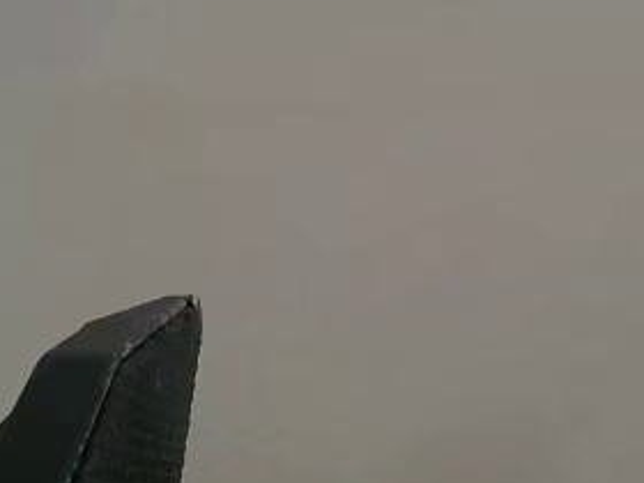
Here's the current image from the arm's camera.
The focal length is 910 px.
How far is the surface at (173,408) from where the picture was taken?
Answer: 0.093 m
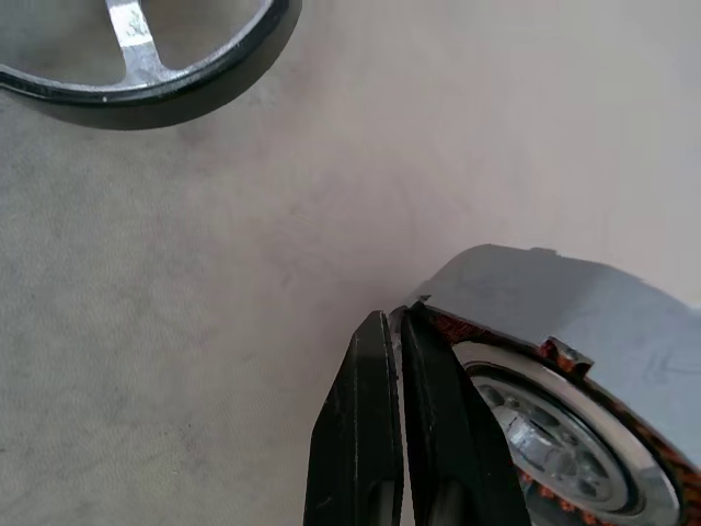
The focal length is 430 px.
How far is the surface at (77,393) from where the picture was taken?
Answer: 0.104 m
